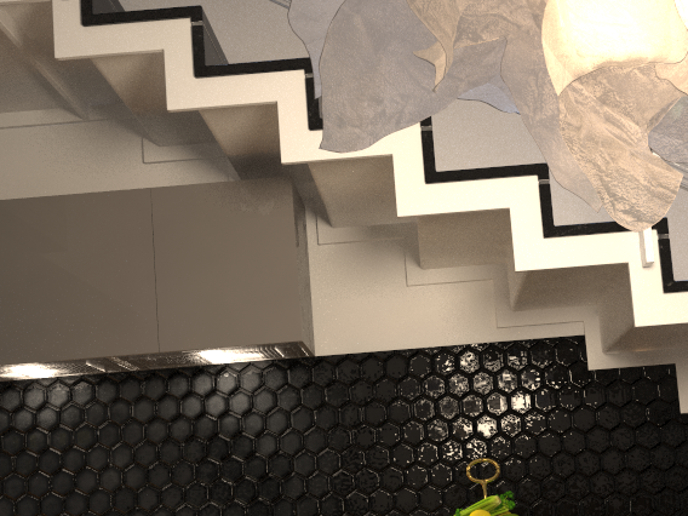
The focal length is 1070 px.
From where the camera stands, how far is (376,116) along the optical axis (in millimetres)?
1412

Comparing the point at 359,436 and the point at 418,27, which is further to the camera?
the point at 359,436

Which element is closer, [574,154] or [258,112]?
[574,154]

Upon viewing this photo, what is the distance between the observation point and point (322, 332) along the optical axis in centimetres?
369

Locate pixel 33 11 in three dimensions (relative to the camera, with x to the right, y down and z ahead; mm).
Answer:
(-880, -692, 3234)

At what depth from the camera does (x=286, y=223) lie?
11.2ft

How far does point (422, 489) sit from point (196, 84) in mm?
1495

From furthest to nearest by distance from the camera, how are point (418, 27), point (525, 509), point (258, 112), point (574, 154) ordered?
point (525, 509)
point (258, 112)
point (418, 27)
point (574, 154)

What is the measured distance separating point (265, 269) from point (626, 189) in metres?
2.28

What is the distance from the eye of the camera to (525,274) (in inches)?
121

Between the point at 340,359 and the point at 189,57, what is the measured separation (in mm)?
1164

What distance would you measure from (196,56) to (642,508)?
1.99m

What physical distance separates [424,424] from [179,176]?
4.01 feet

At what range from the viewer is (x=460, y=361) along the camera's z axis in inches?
142

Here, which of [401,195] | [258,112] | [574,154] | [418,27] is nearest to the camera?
[574,154]

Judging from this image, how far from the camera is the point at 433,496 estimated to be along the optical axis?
3.51m

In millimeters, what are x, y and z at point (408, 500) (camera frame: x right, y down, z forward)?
(214, 808, 3513)

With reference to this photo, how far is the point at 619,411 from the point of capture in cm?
352

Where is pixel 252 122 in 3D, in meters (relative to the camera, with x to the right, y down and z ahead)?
(-0.26, -0.39, 3.22)

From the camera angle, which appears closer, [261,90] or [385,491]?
[261,90]

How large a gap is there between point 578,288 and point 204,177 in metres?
1.38

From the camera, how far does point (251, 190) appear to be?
345 cm

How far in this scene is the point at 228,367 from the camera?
367 centimetres
